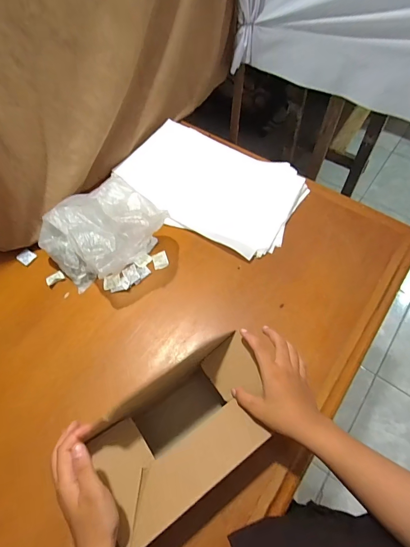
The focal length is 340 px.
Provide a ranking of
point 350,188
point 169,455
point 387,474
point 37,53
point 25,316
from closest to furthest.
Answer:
1. point 387,474
2. point 169,455
3. point 37,53
4. point 25,316
5. point 350,188

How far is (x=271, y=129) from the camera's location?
5.501ft

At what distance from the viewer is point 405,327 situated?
4.350 feet

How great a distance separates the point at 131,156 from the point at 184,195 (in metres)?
0.16

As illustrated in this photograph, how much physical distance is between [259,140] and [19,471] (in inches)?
65.59

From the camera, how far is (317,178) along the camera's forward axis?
1620mm

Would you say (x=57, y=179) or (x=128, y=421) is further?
(x=57, y=179)

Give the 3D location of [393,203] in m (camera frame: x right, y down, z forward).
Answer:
(0.945, -0.351, 1.705)

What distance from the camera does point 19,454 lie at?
516mm

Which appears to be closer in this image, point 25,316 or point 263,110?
point 25,316

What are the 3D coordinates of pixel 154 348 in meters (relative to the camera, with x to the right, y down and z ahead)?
(-0.089, 0.131, 0.594)

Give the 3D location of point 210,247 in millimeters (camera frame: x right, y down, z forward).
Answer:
(11, -51, 676)

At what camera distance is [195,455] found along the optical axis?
0.46 metres

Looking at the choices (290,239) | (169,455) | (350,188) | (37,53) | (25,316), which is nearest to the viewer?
(169,455)

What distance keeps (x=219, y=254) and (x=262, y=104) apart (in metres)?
1.23

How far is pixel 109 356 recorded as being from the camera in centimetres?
58.7

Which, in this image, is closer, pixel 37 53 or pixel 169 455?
pixel 169 455

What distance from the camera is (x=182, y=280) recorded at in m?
0.65

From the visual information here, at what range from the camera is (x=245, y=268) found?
26.05 inches

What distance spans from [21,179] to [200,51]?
52.4cm

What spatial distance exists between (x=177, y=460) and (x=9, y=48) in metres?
0.64

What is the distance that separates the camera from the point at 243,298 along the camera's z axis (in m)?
0.63

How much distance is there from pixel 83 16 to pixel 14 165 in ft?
0.89
